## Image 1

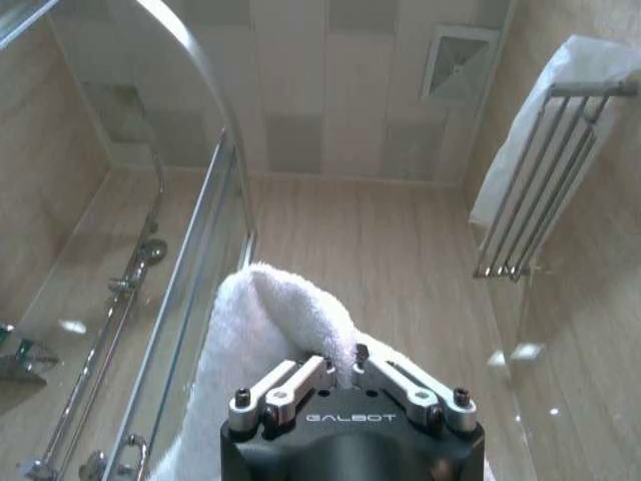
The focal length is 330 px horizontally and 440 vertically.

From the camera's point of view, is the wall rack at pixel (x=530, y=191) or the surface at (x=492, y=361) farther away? the surface at (x=492, y=361)
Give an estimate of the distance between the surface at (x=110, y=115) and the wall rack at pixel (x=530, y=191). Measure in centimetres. around 153 cm
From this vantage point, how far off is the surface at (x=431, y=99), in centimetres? around 146 cm
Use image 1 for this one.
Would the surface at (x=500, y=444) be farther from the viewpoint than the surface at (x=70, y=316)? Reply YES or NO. NO
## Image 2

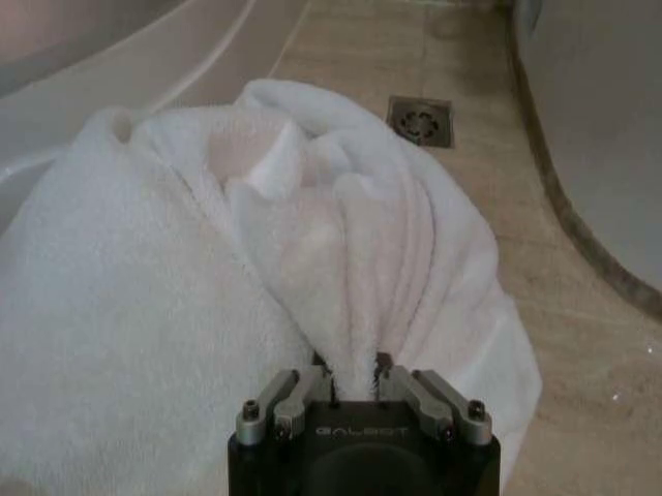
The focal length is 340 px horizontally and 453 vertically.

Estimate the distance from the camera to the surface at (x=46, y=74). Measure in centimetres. around 32 cm
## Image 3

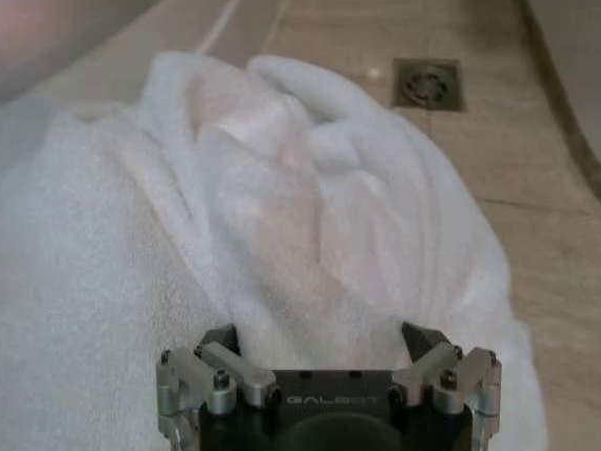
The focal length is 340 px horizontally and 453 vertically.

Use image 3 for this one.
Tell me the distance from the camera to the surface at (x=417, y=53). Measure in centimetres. around 53 cm
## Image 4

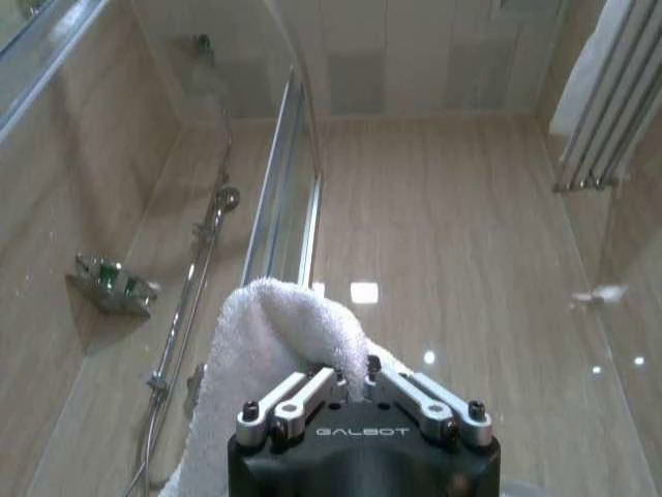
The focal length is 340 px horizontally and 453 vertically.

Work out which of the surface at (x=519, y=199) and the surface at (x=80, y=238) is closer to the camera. the surface at (x=80, y=238)
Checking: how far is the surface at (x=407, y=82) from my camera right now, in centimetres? around 162 cm
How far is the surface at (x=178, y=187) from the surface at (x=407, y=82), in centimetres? around 120 cm
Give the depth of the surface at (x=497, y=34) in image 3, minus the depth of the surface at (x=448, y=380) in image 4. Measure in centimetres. -60 cm
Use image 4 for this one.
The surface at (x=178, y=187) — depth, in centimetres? around 167 cm
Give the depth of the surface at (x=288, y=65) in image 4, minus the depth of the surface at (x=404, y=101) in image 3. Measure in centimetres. 113 cm
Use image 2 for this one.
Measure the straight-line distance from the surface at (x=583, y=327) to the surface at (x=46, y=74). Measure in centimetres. around 56 cm
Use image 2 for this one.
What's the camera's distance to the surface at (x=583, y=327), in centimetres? around 33 cm
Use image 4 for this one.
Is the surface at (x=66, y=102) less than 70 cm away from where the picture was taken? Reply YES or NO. NO
